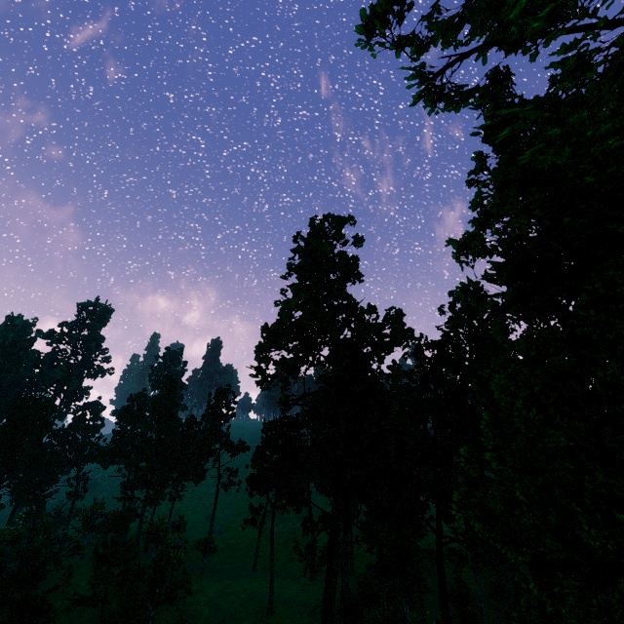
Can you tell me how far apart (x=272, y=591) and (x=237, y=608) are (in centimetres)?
521

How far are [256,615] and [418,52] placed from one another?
183ft

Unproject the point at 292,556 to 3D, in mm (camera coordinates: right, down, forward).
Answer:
(-3569, 45843, 58562)

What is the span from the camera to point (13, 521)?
67.3 metres

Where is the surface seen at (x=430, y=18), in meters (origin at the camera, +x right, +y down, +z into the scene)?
(4.39, -10.89, 11.55)

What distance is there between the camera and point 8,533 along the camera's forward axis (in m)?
33.1

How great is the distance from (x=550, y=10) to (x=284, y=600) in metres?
58.3

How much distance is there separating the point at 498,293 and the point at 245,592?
55074 mm

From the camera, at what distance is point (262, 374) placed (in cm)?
3591

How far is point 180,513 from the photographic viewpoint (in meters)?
75.3

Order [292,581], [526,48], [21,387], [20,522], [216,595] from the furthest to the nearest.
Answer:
[21,387] → [292,581] → [216,595] → [20,522] → [526,48]

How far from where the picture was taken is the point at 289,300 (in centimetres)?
3250

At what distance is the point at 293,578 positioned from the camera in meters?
51.0

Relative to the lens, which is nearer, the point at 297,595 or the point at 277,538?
the point at 297,595

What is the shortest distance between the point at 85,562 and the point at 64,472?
55.7 feet

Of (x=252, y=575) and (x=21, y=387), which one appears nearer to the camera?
(x=252, y=575)

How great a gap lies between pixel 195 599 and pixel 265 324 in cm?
4026

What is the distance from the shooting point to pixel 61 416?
77812mm

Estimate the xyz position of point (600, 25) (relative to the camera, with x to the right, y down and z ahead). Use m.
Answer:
(6.17, -6.13, 6.68)

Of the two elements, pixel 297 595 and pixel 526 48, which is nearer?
pixel 526 48

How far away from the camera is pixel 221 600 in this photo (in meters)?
42.4

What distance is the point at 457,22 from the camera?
9.11 metres

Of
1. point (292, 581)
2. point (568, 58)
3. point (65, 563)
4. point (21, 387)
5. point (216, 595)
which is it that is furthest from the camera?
point (21, 387)
